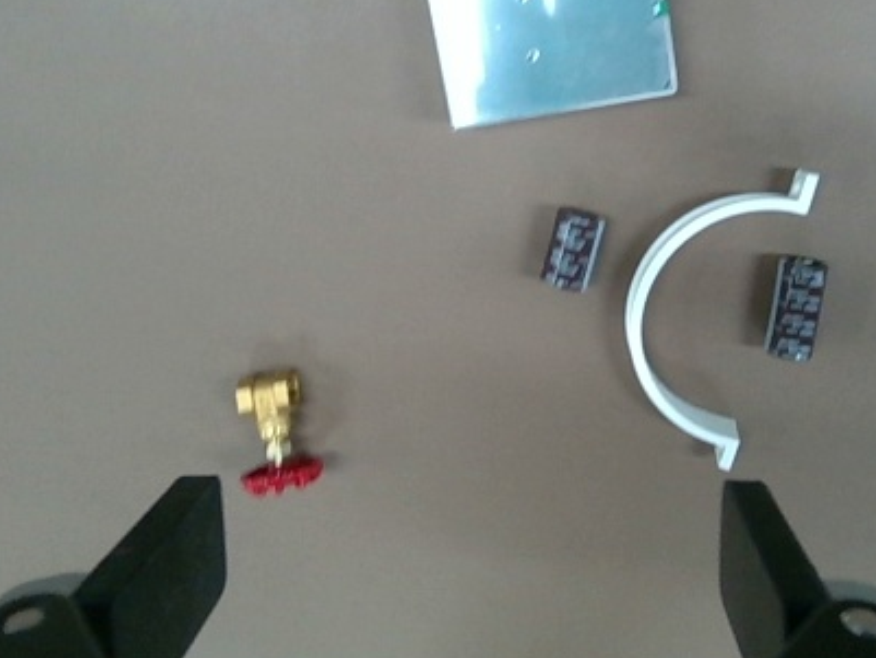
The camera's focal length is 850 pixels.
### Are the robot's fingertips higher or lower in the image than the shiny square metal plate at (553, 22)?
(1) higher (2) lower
(2) lower

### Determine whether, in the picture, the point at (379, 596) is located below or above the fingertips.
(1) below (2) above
(1) below

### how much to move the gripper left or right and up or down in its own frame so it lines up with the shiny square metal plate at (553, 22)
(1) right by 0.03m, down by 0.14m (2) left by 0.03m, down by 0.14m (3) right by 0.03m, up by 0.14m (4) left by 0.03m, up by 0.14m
(3) right by 0.03m, up by 0.14m

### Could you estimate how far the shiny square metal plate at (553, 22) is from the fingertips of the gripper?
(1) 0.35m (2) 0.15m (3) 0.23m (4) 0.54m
(1) 0.35m

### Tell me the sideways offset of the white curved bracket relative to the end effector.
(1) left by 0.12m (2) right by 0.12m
(2) right by 0.12m

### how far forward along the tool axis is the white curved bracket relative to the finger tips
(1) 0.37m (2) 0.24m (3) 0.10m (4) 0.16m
(1) 0.37m

